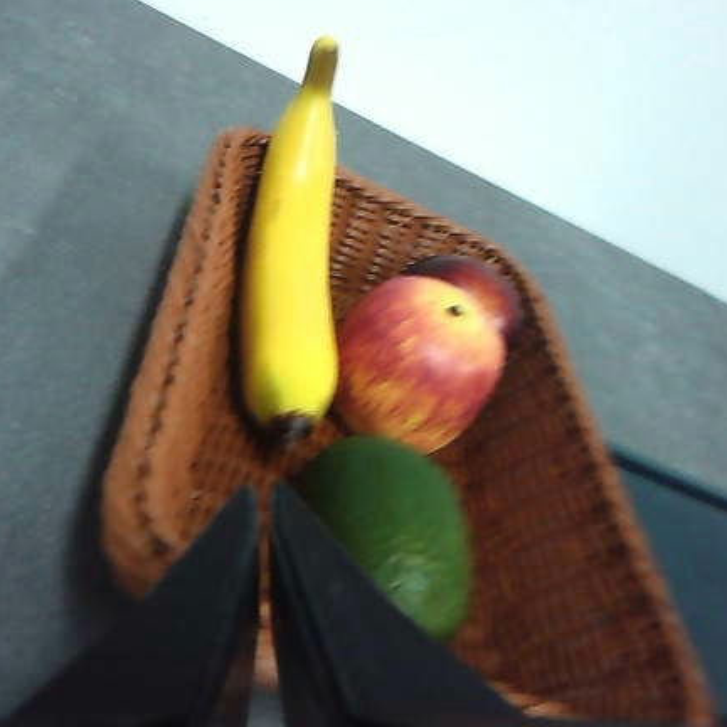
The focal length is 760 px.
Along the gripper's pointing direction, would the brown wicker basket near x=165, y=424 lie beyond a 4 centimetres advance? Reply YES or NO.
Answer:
YES
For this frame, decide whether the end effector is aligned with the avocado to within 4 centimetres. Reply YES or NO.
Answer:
NO
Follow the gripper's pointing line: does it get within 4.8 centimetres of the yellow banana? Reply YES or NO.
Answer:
YES
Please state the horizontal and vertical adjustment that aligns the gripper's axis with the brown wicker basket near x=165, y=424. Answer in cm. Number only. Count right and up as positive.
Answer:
-2.9, -3.0
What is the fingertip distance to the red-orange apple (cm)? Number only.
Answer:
18.9
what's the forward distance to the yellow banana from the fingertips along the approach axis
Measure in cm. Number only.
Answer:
20.2
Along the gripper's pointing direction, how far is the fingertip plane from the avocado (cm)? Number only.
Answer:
8.8
